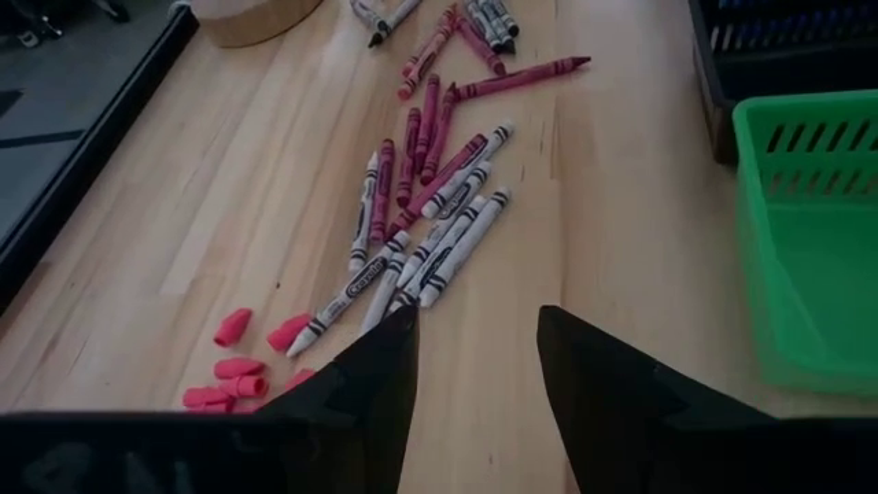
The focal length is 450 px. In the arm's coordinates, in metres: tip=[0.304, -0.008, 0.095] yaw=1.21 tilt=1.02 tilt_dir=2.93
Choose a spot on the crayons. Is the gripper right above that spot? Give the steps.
Crayons: pixel (428, 206)
Where the gripper would land: (522, 435)
Error right in the image ≈ -0.039 m
Error up in the image ≈ 0.126 m
Image right, in the arm's axes = (cos(yaw), sin(yaw)) = (cos(1.21), sin(1.21)) = (0.353, 0.936)
Image up, in the arm's axes = (-sin(yaw), cos(yaw)) = (-0.936, 0.353)
Move = error right · image right + error up · image up = -0.039 · (0.353, 0.936) + 0.126 · (-0.936, 0.353) = (-0.132, 0.008) m
New position = tip + move = (0.304, -0.008) + (-0.132, 0.008) = (0.172, 0.000) m
Length of the move = √((-0.132)² + 0.008²) = 0.132 m
Lined up (within 0.02 m)? 0.132 ≥ 0.02, so no
